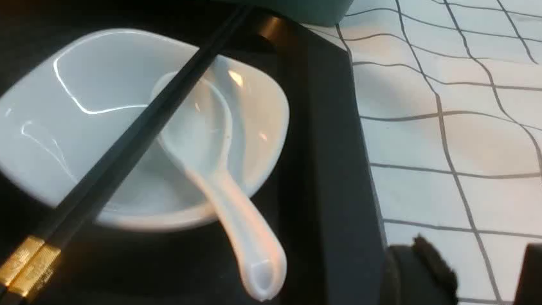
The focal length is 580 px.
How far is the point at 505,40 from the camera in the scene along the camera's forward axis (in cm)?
43.8

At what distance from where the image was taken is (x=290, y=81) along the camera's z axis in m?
0.33

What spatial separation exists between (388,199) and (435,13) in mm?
214

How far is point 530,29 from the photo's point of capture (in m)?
0.46

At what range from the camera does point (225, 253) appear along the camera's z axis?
0.846ft

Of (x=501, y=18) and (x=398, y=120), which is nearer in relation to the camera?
(x=398, y=120)

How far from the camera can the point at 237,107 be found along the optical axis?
0.954ft

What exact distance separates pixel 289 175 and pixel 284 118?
0.091ft

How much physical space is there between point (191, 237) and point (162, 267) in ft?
0.07

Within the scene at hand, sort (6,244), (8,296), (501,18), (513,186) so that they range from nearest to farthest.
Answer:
(8,296), (6,244), (513,186), (501,18)

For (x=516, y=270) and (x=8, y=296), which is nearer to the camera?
(x=8, y=296)

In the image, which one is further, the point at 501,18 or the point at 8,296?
the point at 501,18

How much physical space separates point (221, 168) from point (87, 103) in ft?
0.30

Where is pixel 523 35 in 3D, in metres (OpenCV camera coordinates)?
(0.193, -0.090, 0.450)

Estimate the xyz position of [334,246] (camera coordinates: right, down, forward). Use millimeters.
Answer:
(25, 36, 227)

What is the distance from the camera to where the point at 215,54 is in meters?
0.31

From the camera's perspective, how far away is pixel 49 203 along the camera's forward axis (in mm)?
235

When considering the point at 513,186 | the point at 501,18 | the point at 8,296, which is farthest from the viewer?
the point at 501,18

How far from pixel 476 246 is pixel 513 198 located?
4.2cm

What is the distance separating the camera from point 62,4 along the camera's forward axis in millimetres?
377

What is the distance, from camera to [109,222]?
0.767 ft

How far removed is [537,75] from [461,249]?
172 millimetres

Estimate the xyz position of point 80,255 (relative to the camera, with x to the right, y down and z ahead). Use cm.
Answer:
(-8.1, 4.3, 24.7)
